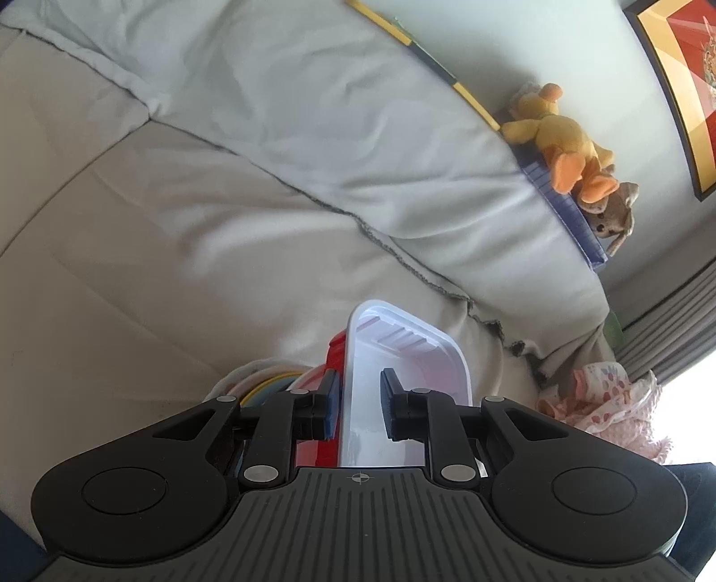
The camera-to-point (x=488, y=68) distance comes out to 57.1 cm.
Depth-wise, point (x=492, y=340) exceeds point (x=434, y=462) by 61.4 cm.
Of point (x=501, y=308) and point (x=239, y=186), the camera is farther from point (x=501, y=308).
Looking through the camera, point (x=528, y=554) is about 3.7 cm away.
